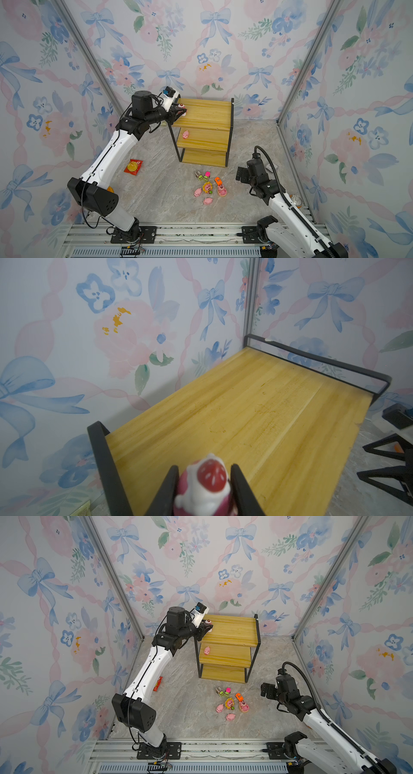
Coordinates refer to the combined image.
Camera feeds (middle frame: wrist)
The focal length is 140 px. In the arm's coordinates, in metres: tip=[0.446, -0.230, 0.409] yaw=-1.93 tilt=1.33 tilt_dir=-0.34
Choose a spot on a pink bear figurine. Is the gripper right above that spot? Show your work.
Pink bear figurine: pixel (210, 481)
Where the gripper would land: (202, 473)
Gap right in the image ~ 0.007 m
Gap up in the image ~ -0.015 m
Image right, in the arm's axes = (cos(yaw), sin(yaw)) = (cos(-1.93), sin(-1.93)) = (-0.352, -0.936)
Image up, in the arm's axes = (-sin(yaw), cos(yaw)) = (0.936, -0.352)
Move = gap right * image right + gap up * image up = 0.007 * (-0.352, -0.936) + (-0.015) * (0.936, -0.352) = (-0.017, -0.001) m
Target = tip + move = (0.446, -0.230) + (-0.017, -0.001) = (0.429, -0.231) m
Distance to move = sqrt((-0.017)**2 + (-0.001)**2) = 0.017 m
Lined up (within 0.02 m)? 0.017 < 0.02, so yes
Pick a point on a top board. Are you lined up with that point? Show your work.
Top board: pixel (257, 414)
Where the gripper would land: (202, 473)
Gap right in the image ~ 0.065 m
Gap up in the image ~ 0.080 m
Image right, in the arm's axes = (cos(yaw), sin(yaw)) = (cos(-1.93), sin(-1.93)) = (-0.352, -0.936)
Image up, in the arm's axes = (-sin(yaw), cos(yaw)) = (0.936, -0.352)
Move = gap right * image right + gap up * image up = 0.065 * (-0.352, -0.936) + 0.080 * (0.936, -0.352) = (0.052, -0.089) m
Target = tip + move = (0.446, -0.230) + (0.052, -0.089) = (0.498, -0.319) m
Distance to move = sqrt(0.052**2 + (-0.089)**2) = 0.103 m
Lined up (within 0.02 m)? 0.103 >= 0.02, so no
